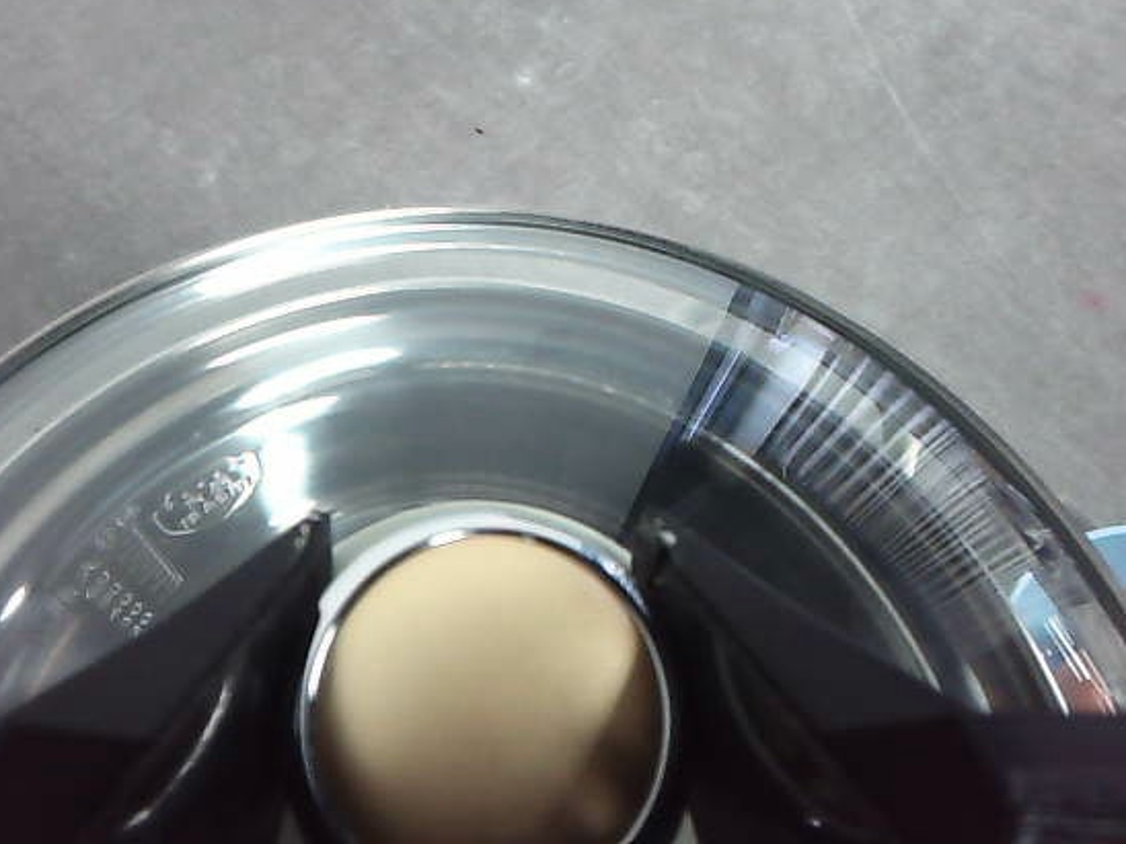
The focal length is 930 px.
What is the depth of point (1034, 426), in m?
0.37
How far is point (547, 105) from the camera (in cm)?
43.9
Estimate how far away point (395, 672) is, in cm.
9.9
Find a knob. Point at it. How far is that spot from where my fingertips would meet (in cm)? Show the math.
Where the fingertips would meet: at (482, 540), depth ≈ 13.3 cm
Knob: at (488, 691), depth ≈ 9.8 cm
Forward = object depth - fingertip depth = 9.8 - 13.3 = -3.5 cm
Right of the fingertips ≈ 0.1 cm
Down from the fingertips ≈ 0.9 cm
Total distance = sqrt(forward^2 + right^2 + down^2) = sqrt((-3.5)^2 + 0.1^2 + 0.9^2) = 3.6 cm
